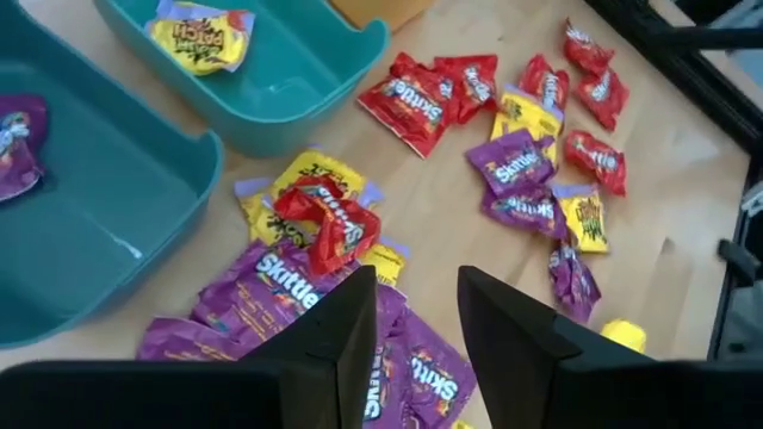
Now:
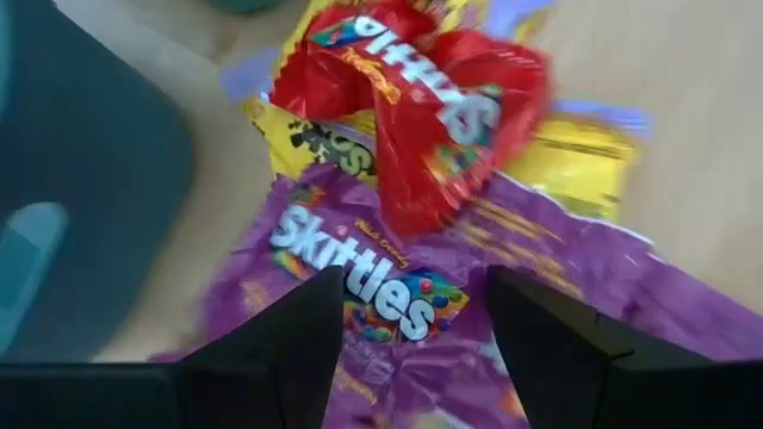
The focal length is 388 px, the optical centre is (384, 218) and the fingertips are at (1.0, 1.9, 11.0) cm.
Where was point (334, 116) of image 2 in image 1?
[293, 219]
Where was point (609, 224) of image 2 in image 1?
[392, 287]
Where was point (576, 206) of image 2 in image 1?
[382, 278]
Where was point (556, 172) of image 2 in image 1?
[376, 263]
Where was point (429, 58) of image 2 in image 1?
[339, 209]
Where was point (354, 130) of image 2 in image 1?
[301, 227]
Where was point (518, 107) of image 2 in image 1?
[369, 234]
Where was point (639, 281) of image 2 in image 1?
[399, 313]
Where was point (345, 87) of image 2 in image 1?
[305, 209]
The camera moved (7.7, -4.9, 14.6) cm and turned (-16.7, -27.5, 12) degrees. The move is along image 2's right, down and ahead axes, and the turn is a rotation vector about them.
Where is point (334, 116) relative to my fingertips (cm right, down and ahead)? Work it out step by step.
Same point in image 1: (293, 219)
Lens distortion: small
With the camera's turn undone = (293, 219) rotated by (16.7, 27.5, -12) degrees = (473, 101)
Parallax in x = 473 - 334 = 139 px
Pixels from centre = 473 - 384 = 89 px
Depth = (focal length * move right - pixels from centre * move ahead) / parallax = (388 * 7.7 - 89 * 14.6) / 139 = (2987.6 - 1299.4) / 139 = 1688.2 / 139 = 12.1 cm
Right of the camera = (x - centre x) * depth / focal length = (334 - 384) * 12.1 / 388 = -1.6 cm
Down from the camera = (y - centre y) * depth / focal length = (116 - 218) * 12.1 / 388 = -3.2 cm
From the fingertips = (right, down, depth) - fingertips = (-1.6, -3.2, 12.1) - (1.0, 1.9, 11.0) = (-2.6, -5.1, 1.1) cm
Between the fingers? no
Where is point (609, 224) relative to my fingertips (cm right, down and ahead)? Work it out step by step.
Same point in image 1: (392, 287)
Lens distortion: small
With the camera's turn undone = (392, 287) rotated by (16.7, 27.5, -12) degrees = (599, 148)
Parallax in y = 148 - 224 = -76 px
Pixels from centre = 148 - 218 = -70 px
Depth = (focal length * move down - pixels from centre * move ahead) / parallax = (388 * (-4.9) - (-70) * 14.6) / (-76) = (-1901.2 - (-1022)) / (-76) = -879.2 / (-76) = 11.6 cm
Right of the camera = (x - centre x) * depth / focal length = (609 - 384) * 11.6 / 388 = 6.7 cm
Down from the camera = (y - centre y) * depth / focal length = (224 - 218) * 11.6 / 388 = 0.2 cm
From the fingertips = (right, down, depth) - fingertips = (6.7, 0.2, 11.6) - (1.0, 1.9, 11.0) = (5.7, -1.7, 0.6) cm
Between the fingers? no
